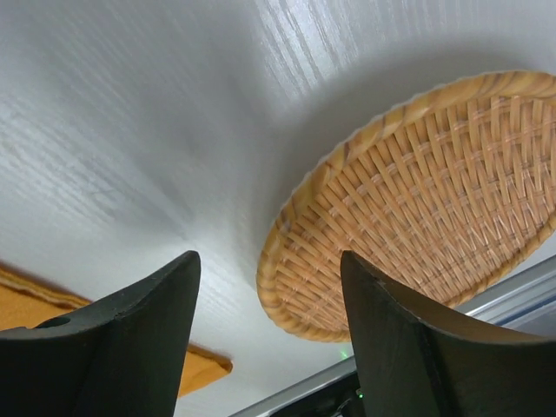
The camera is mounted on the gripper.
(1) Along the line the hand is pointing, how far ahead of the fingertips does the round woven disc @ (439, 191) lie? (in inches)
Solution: around 1.3 inches
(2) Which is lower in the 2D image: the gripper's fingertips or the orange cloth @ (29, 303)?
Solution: the orange cloth @ (29, 303)
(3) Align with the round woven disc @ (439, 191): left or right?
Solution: right
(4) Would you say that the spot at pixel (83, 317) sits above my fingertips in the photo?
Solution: no
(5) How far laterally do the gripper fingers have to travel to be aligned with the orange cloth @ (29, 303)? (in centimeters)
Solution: 11.0 centimeters to the left
